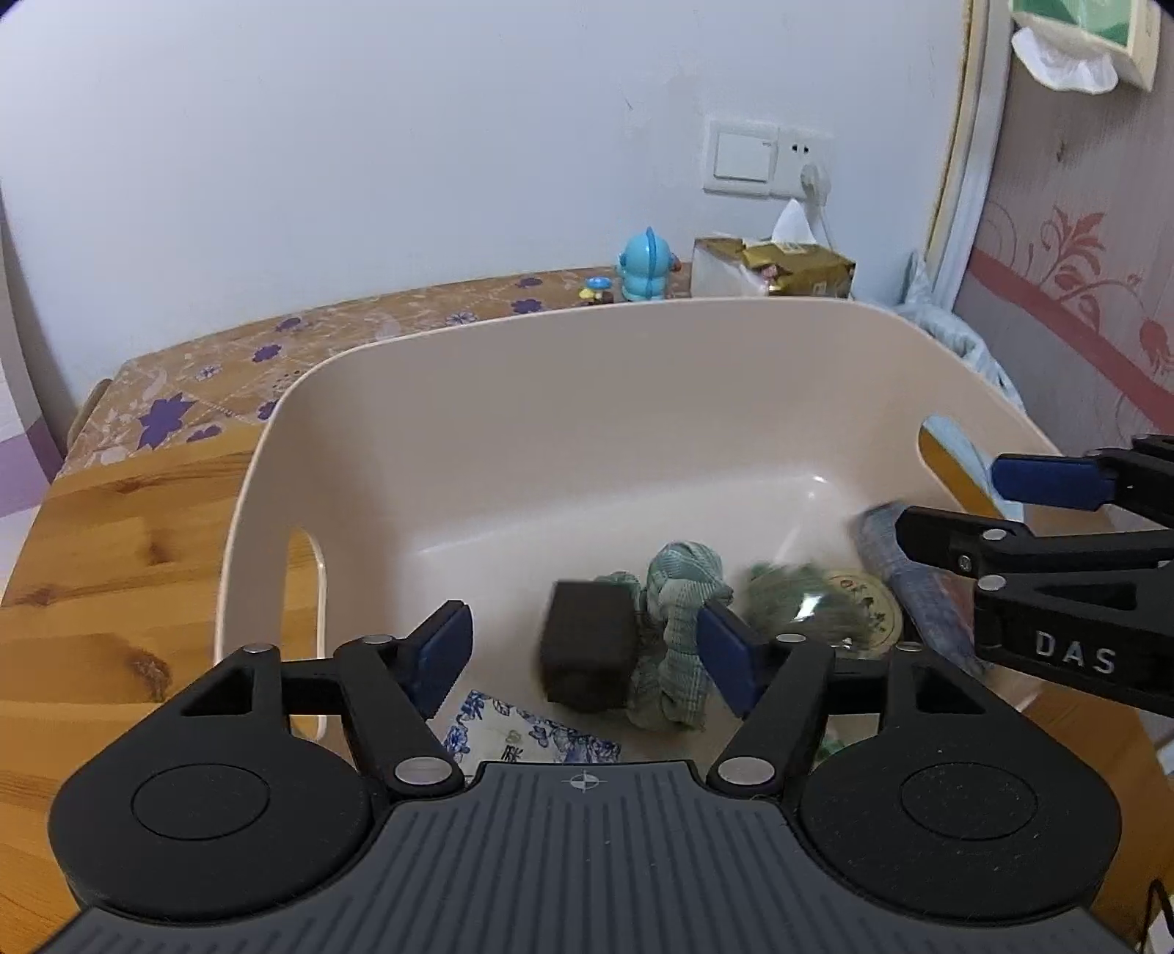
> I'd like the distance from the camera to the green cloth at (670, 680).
Roughly 178 millimetres
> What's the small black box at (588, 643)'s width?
Roughly 34 millimetres
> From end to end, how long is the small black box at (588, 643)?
Roughly 50 millimetres
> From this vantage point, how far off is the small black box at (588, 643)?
Roughly 184 millimetres
